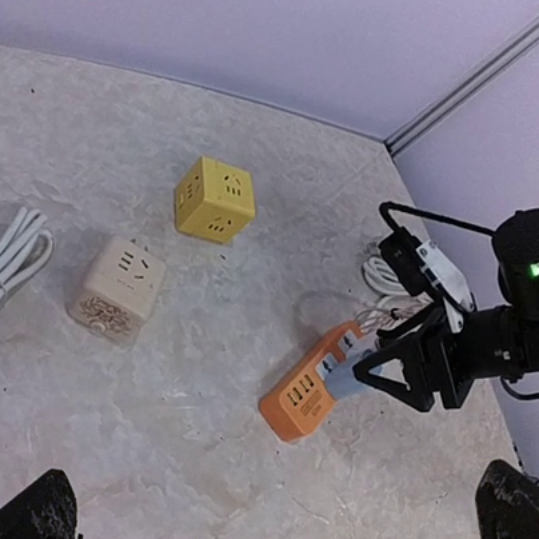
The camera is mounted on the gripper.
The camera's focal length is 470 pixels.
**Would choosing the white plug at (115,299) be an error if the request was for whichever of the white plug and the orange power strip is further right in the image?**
yes

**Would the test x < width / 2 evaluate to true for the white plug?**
yes

